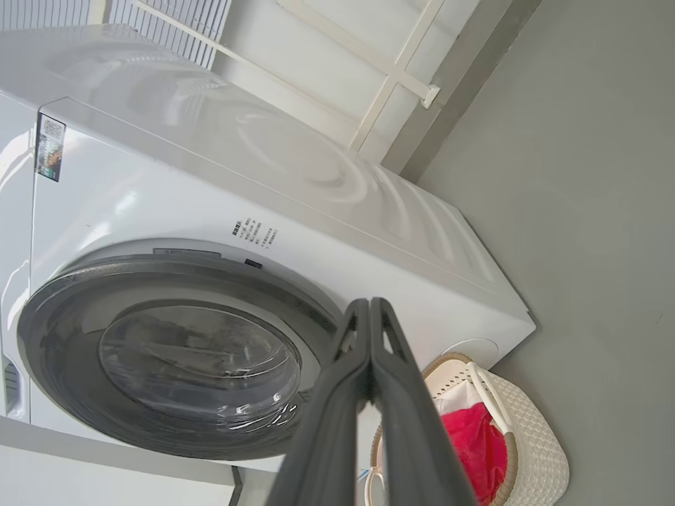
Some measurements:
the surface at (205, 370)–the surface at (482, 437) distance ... 48.9 centimetres
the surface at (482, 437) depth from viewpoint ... 49.3 centimetres
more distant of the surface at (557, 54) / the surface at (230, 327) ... The surface at (557, 54)
